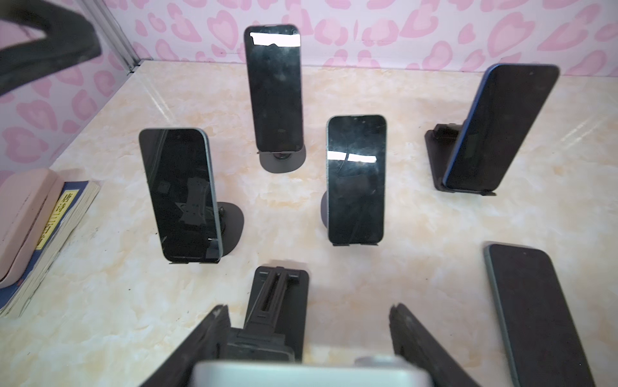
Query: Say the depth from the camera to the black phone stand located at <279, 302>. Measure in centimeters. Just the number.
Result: 21.6
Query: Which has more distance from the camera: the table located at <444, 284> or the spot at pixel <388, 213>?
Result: spot at pixel <388, 213>
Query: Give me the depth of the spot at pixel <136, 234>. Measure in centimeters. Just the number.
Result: 32.0
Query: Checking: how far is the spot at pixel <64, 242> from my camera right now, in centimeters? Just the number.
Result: 31.6
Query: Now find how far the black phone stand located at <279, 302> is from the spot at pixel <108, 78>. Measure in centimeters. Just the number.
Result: 70.8
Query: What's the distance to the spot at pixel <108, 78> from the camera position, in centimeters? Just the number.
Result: 56.0
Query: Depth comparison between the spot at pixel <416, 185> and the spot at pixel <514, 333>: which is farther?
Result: spot at pixel <416, 185>
